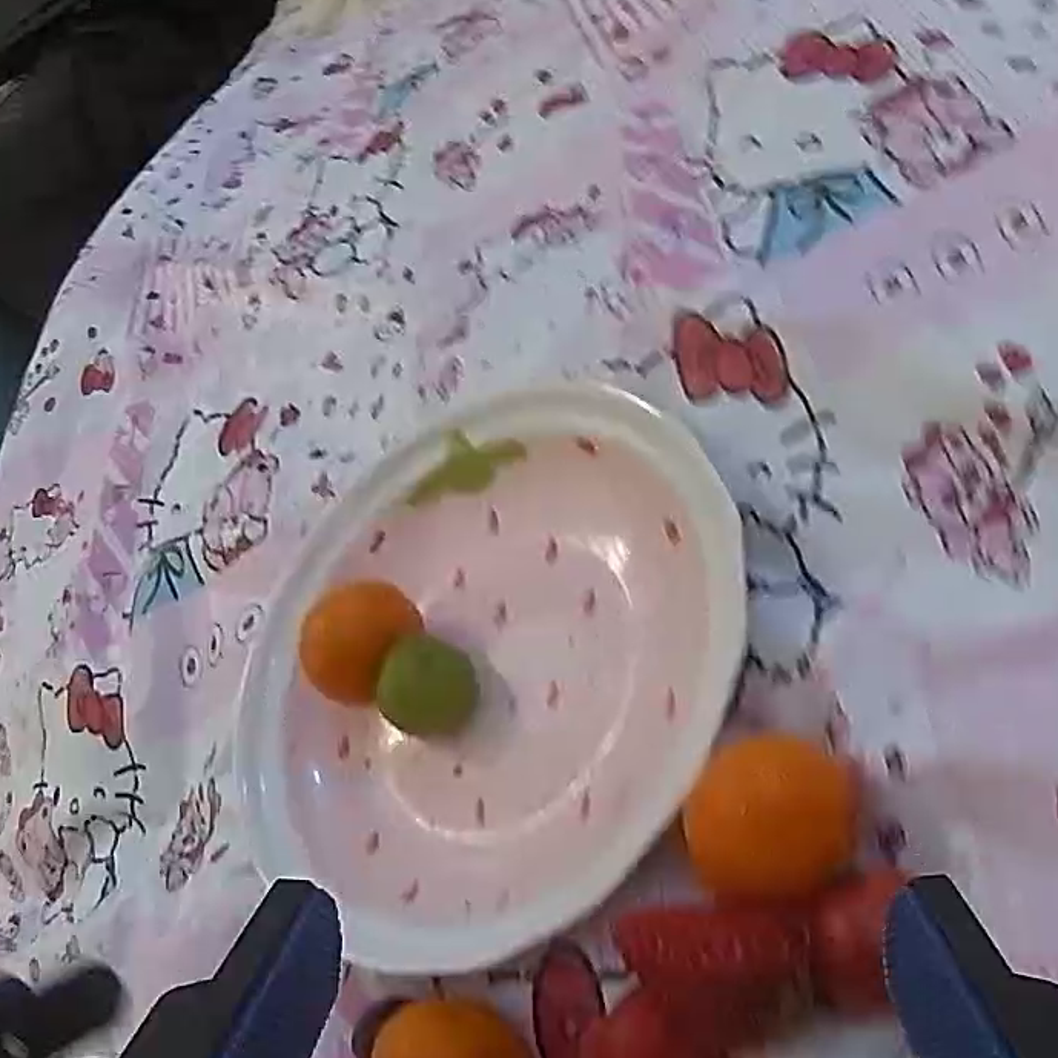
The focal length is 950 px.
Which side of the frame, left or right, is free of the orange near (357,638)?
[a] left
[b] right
[b]
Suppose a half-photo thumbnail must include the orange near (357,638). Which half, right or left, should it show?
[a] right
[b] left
[b]
